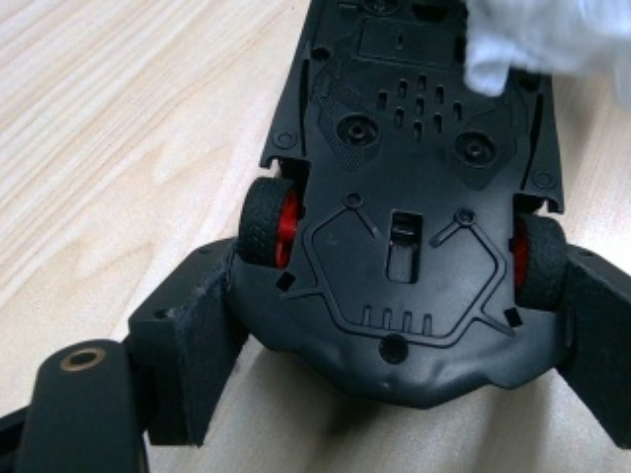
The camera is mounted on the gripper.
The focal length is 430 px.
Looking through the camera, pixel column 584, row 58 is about 8.9 centimeters away.
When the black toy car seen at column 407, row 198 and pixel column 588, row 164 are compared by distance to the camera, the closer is the black toy car seen at column 407, row 198.
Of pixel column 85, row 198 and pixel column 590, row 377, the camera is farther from pixel column 85, row 198.
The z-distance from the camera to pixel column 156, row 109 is 15.9 centimeters.
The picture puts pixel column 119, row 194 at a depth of 14.3 centimeters.
